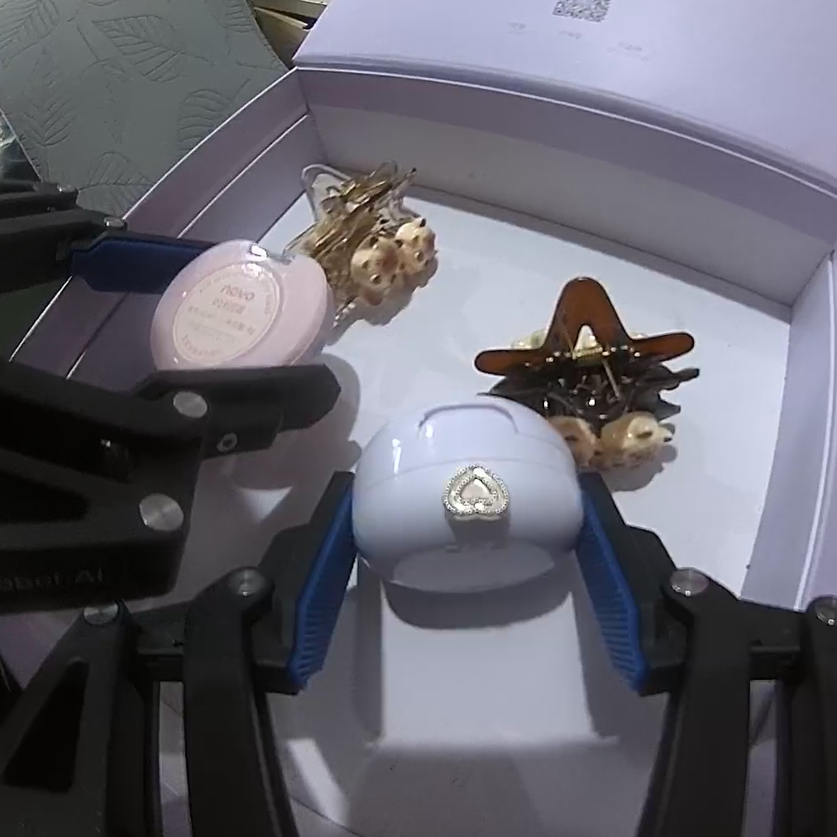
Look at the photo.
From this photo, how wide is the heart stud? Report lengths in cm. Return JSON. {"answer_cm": 1.1}
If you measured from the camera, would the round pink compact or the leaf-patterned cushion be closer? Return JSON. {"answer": "round pink compact"}
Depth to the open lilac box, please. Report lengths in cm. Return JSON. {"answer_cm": 12.1}
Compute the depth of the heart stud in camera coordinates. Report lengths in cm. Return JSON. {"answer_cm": 8.4}
